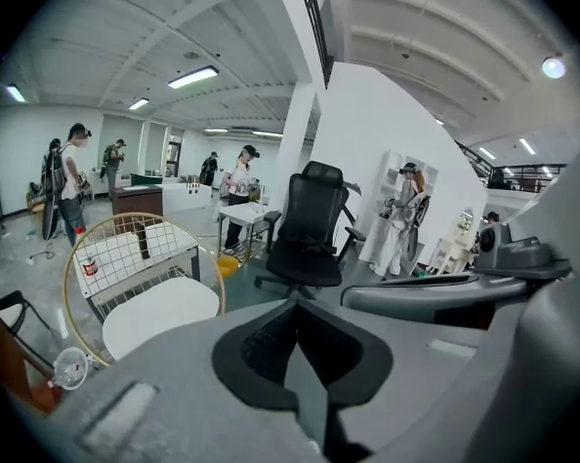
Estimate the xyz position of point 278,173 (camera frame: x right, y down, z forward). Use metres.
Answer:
(-0.149, -0.757, 1.856)

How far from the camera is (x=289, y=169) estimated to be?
1.815m

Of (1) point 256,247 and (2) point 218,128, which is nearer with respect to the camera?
(1) point 256,247

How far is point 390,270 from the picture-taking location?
6.347ft

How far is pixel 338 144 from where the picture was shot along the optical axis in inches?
91.40

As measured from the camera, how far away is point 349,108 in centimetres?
208.1

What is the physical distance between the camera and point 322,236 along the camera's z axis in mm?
1190

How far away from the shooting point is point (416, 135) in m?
1.846

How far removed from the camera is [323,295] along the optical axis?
1284mm

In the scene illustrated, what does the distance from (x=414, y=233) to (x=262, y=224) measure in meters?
1.778

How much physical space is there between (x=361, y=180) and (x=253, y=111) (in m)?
3.252

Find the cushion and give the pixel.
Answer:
(159, 311)

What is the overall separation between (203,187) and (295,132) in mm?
3061

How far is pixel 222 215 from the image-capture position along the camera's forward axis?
4.895 feet

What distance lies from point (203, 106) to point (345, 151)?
387.8cm

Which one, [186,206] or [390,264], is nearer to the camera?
[390,264]

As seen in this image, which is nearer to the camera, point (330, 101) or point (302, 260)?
point (302, 260)

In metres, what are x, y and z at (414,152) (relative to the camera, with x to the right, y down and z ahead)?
(2.198, -1.399, 1.940)
